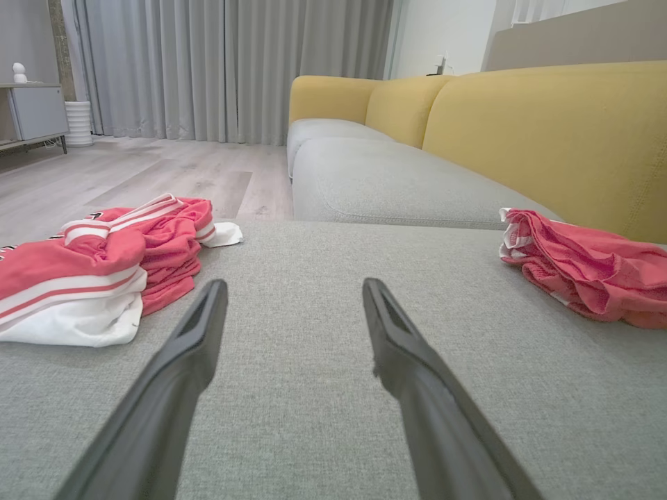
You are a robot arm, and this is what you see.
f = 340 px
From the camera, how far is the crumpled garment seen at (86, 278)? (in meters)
0.222m
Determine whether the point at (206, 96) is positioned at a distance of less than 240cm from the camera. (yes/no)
No
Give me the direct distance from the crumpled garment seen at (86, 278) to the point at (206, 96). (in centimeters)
383.2cm
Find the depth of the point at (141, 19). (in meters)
3.117m
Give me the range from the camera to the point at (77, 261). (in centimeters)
22.2cm
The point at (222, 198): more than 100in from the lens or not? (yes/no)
No
